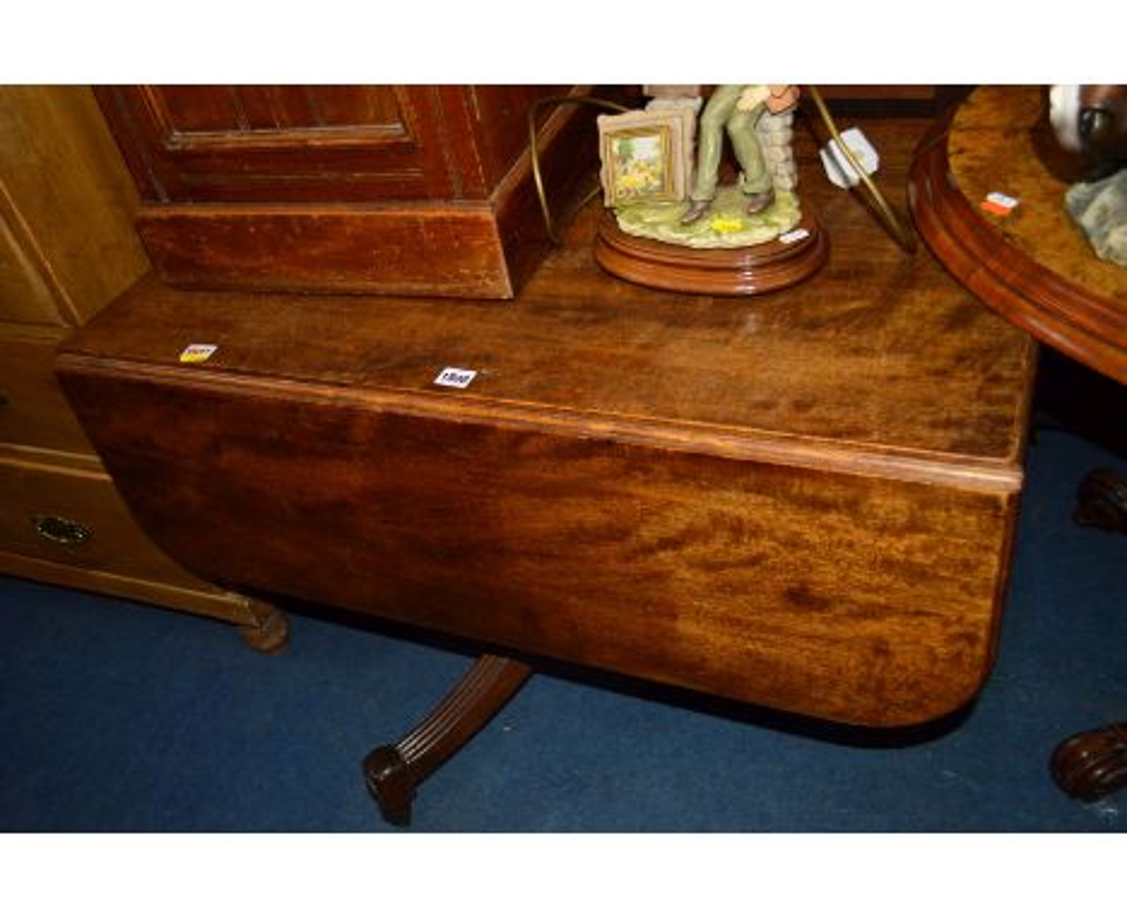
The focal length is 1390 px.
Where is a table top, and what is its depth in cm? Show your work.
Location: (648, 352)
Opposite edges: (78, 338), (1031, 360)
Size in pixels = √((1031 - 78)² + (360 - 338)²) = 953 px
Actual size ≈ 99.9 cm
Distance = focal length · actual size / size in pixels = 1390 · 99.9 / 953 = 145.7 cm
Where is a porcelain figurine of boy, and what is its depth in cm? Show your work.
Location: (745, 143)
Opposite edges: (692, 222), (759, 85)
Size in pixels = √((759 - 692)² + (222 - 85)²) = 153 px
Actual size ≈ 16.3 cm
Distance = focal length · actual size / size in pixels = 1390 · 16.3 / 153 = 148.1 cm
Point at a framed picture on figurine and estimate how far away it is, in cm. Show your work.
Location: (646, 155)
Opposite edges: (608, 205), (682, 109)
Size in pixels = √((682 - 608)² + (205 - 109)²) = 121 px
Actual size ≈ 13.4 cm
Distance = focal length · actual size / size in pixels = 1390 · 13.4 / 121 = 153.9 cm
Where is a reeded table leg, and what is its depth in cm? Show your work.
Location: (441, 733)
Opposite edges: (376, 800), (516, 661)
Size in pixels = √((516 - 376)² + (800 - 661)²) = 197 px
Actual size ≈ 28.3 cm
Distance = focal length · actual size / size in pixels = 1390 · 28.3 / 197 = 199.7 cm
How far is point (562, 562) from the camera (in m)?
1.506
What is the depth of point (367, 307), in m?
1.633
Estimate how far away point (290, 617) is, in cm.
236.2
